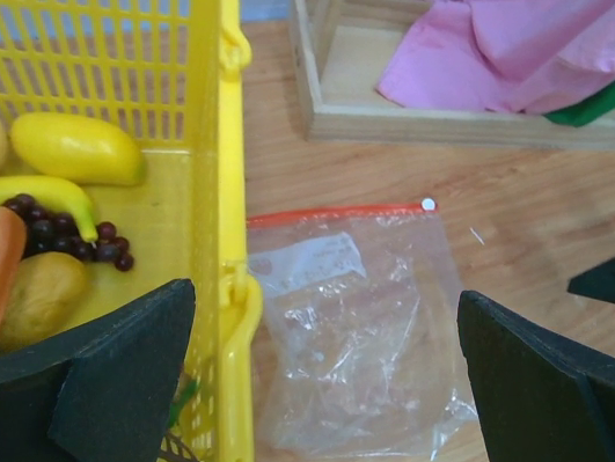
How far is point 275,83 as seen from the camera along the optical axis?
1.994ft

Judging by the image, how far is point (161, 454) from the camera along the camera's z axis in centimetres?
31.0

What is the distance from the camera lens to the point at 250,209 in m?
0.51

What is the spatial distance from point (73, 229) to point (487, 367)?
0.40 m

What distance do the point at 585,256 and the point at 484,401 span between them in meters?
0.55

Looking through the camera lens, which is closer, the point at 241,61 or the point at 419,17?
the point at 241,61

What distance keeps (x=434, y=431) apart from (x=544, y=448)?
38.1 cm

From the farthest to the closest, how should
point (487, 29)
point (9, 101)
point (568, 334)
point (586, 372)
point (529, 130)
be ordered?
point (487, 29) > point (529, 130) > point (568, 334) > point (9, 101) > point (586, 372)

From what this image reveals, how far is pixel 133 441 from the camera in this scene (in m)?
0.11

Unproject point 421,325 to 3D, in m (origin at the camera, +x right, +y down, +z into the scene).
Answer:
(0.121, 0.101, 0.477)

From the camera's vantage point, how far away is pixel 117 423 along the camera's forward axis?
0.10 meters

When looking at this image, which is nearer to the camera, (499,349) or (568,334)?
(499,349)

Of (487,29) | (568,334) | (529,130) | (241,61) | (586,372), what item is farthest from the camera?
(487,29)

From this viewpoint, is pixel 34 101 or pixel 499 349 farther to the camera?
pixel 34 101

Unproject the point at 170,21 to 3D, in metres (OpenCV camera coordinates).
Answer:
(-0.116, -0.178, 0.390)

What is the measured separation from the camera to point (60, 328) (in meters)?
0.39

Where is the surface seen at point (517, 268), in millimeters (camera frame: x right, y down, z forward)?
(254, 45, 537)

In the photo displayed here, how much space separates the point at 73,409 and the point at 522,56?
0.70 metres

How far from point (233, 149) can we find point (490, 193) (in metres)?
0.44

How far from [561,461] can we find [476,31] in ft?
2.38

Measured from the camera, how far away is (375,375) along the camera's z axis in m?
0.44

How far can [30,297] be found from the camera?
1.198ft

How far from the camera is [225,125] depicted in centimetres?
26.1
